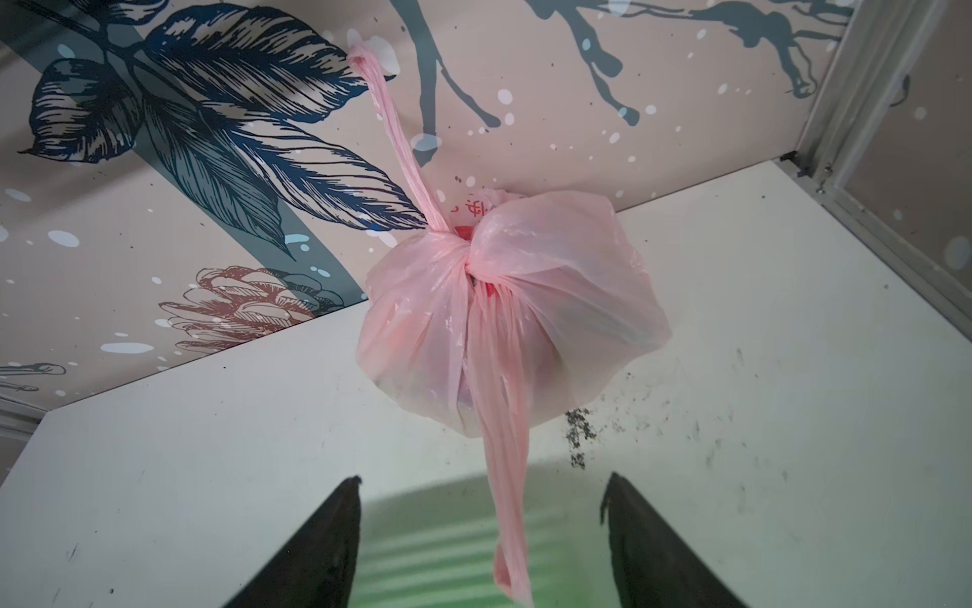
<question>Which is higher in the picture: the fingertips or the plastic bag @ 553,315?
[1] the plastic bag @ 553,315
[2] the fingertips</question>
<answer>[1] the plastic bag @ 553,315</answer>
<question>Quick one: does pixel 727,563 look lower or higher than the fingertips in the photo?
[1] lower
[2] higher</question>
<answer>[1] lower</answer>
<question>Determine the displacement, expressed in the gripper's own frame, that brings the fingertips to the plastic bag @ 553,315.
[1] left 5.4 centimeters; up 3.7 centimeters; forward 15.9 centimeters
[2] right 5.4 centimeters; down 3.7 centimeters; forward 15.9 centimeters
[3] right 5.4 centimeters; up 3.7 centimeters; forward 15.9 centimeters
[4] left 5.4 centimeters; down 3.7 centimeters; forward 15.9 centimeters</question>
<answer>[2] right 5.4 centimeters; down 3.7 centimeters; forward 15.9 centimeters</answer>
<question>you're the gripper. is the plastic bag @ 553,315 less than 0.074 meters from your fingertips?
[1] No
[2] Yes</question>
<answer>[1] No</answer>
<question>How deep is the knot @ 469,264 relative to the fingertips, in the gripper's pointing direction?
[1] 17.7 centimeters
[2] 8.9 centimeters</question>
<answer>[1] 17.7 centimeters</answer>
